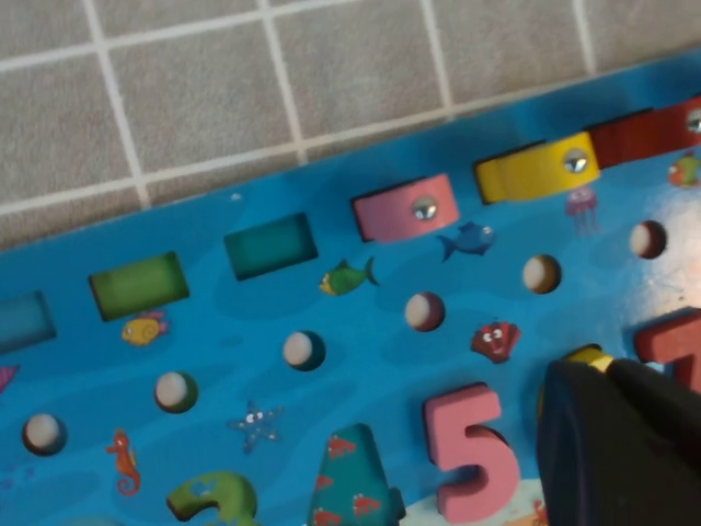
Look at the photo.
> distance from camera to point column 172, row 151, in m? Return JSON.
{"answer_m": 0.199}
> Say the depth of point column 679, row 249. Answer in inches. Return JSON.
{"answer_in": 8.5}
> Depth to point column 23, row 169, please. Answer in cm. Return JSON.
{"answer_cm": 19.3}
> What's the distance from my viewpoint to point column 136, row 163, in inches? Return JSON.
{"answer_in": 7.8}
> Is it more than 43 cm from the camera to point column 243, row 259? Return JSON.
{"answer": false}
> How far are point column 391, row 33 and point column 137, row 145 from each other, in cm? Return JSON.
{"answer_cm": 8.4}
